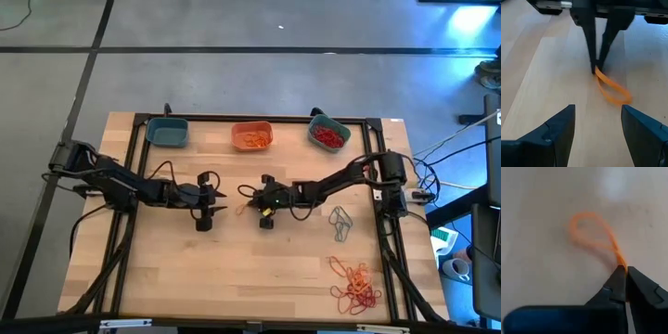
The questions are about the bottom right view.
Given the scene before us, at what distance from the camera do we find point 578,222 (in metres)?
0.13

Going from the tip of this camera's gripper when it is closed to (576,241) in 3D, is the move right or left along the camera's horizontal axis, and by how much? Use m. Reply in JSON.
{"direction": "left", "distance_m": 0.035}

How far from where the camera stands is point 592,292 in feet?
0.35

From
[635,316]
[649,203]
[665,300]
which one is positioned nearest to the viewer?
[665,300]

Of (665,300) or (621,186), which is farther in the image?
(621,186)

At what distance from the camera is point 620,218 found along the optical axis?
134 mm

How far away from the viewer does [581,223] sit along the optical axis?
0.13m

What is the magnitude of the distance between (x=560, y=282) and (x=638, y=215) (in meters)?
0.09

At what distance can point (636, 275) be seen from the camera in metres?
0.08

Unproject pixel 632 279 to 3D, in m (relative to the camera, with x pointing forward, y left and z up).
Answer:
(0.081, -0.026, -0.016)

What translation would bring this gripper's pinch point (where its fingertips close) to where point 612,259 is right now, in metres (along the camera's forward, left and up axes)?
(0.012, 0.007, 0.011)

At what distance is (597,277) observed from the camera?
0.366 ft

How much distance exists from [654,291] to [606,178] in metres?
0.13

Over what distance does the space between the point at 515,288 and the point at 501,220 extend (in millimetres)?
61

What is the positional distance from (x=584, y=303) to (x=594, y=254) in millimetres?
37

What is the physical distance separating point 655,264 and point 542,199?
0.376 feet

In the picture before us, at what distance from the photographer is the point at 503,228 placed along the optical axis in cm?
13.4

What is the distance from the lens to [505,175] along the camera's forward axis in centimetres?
16.1

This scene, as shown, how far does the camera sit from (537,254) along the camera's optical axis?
12.1 centimetres

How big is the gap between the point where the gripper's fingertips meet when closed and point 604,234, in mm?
40

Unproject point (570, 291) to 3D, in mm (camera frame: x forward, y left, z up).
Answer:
(108, 9, -28)

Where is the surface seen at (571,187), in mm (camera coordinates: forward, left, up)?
(151, 12, 62)

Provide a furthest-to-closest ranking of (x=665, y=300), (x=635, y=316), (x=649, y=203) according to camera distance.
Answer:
(x=649, y=203), (x=635, y=316), (x=665, y=300)

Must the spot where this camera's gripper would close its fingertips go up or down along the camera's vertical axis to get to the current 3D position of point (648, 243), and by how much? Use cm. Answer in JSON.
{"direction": "up", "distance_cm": 2.4}

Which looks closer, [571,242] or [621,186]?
[571,242]

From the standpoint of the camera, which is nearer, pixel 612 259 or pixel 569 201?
pixel 612 259

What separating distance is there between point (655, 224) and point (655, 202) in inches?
1.06
